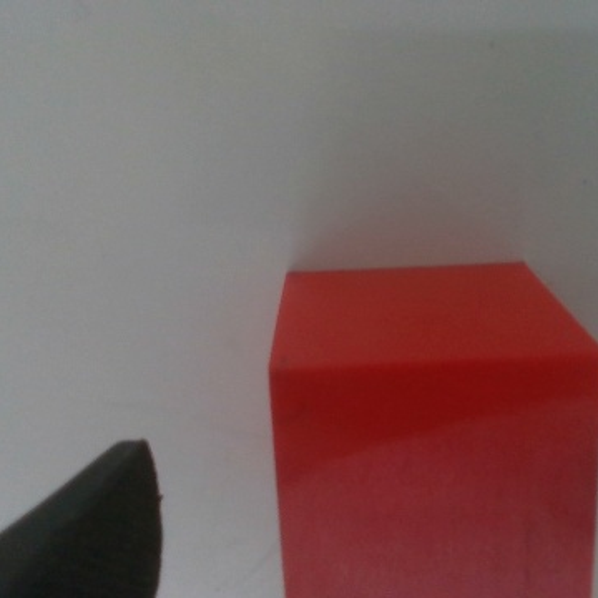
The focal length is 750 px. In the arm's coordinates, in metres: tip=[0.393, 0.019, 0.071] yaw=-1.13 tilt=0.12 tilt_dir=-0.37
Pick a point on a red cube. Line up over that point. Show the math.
Red cube: pixel (437, 424)
Where the gripper would land: (393, 494)
Offset right in the picture ≈ 0.007 m
Offset up in the picture ≈ 0.011 m
Picture right, in the arm's axes = (cos(yaw), sin(yaw)) = (cos(-1.13), sin(-1.13)) = (0.427, -0.904)
Picture up, in the arm's axes = (-sin(yaw), cos(yaw)) = (0.904, 0.427)
Move = offset right · picture right + offset up · picture up = 0.007 · (0.427, -0.904) + 0.011 · (0.904, 0.427) = (0.013, -0.002) m
Target = tip + move = (0.393, 0.019) + (0.013, -0.002) = (0.406, 0.017) m
Length of the move = √(0.013² + (-0.002)²) = 0.013 m
Lined up before the move (within 0.02 m)? 0.013 < 0.02, so yes
